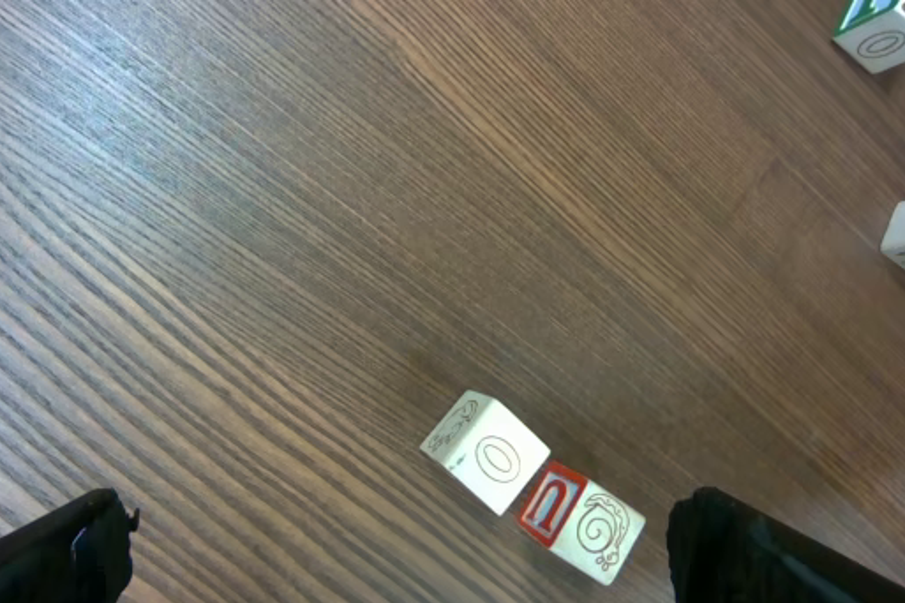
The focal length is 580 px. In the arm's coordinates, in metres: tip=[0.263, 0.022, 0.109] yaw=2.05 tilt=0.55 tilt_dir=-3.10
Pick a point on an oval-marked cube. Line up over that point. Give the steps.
Oval-marked cube: pixel (891, 29)
Going straight down, the gripper lands at: (323, 419)
Offset right in the image ~ 0.254 m
Offset up in the image ~ 0.176 m
Image right, in the arm's axes = (cos(yaw), sin(yaw)) = (cos(2.05), sin(2.05)) = (-0.461, 0.887)
Image up, in the arm's axes = (-sin(yaw), cos(yaw)) = (-0.887, -0.461)
Move = offset right * image right + offset up * image up = 0.254 * (-0.461, 0.887) + 0.176 * (-0.887, -0.461) = (-0.273, 0.144) m
Target = tip + move = (0.263, 0.022) + (-0.273, 0.144) = (-0.010, 0.166) m
Length of the move = sqrt((-0.273)**2 + 0.144**2) = 0.309 m
Lined up already (within 0.02 m)? 0.309 >= 0.02, so no
